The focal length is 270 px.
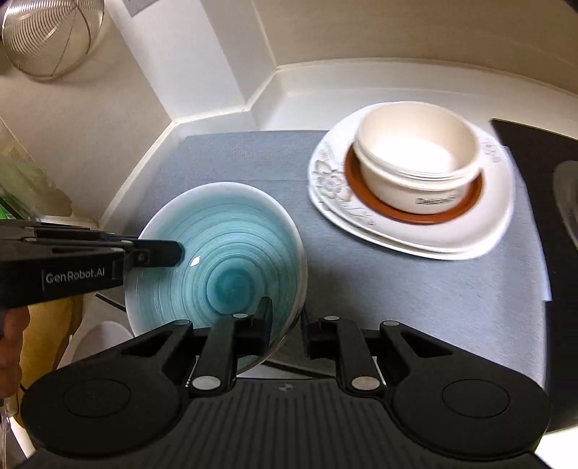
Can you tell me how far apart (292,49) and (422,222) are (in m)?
0.380

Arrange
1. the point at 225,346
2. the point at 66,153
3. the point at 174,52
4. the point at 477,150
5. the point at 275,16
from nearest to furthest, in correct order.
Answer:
the point at 225,346
the point at 477,150
the point at 66,153
the point at 174,52
the point at 275,16

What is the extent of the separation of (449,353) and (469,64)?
1.567ft

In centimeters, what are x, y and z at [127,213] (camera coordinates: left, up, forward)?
(22.6, 4.0, 33.6)

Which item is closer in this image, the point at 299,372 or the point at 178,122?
the point at 299,372

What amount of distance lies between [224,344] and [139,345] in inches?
1.07

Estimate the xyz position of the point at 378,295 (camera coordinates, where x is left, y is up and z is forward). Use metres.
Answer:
(-0.077, -0.046, 0.215)

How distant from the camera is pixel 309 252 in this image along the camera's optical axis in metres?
0.255

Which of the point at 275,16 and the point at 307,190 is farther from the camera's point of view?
the point at 275,16

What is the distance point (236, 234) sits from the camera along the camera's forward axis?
16.5 cm

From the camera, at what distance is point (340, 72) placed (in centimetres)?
39.3

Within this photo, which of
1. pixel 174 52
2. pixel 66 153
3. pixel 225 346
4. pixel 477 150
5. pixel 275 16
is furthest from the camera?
pixel 275 16

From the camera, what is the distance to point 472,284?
191 mm

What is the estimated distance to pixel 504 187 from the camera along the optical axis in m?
0.197

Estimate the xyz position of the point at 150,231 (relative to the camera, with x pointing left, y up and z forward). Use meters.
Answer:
(0.084, 0.006, 0.153)

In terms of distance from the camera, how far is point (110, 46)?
246 millimetres

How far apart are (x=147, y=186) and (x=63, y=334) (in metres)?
0.259

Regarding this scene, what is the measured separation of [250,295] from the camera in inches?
6.62

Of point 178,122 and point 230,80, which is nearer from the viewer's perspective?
point 230,80

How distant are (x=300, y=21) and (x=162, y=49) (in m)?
0.225

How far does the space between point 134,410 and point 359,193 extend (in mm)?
241

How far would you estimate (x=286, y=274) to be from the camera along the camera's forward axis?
14.8cm

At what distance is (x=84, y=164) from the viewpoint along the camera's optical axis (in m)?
0.268
